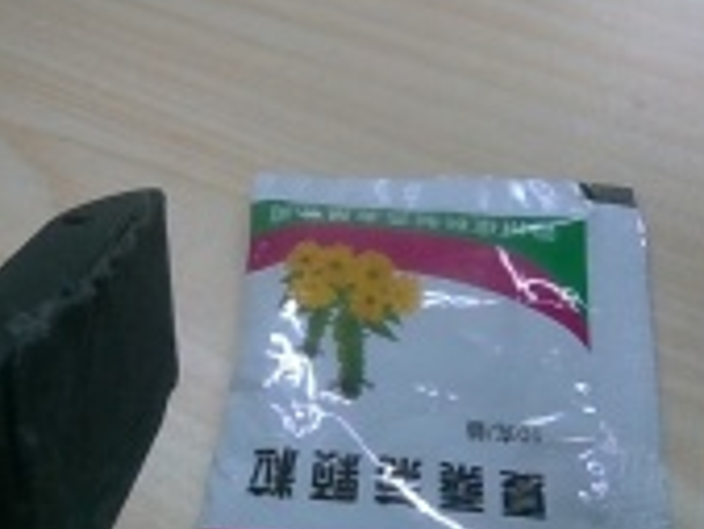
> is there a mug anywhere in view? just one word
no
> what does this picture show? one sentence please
a shiny white sachet with yellow flowers and chinese characters printed on it lies upside down on a light wooden surface, with a dark gripper finger at the left.
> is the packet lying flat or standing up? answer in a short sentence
it's lying flat on the wooden surface.
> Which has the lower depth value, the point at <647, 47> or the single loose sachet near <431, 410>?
single loose sachet near <431, 410>
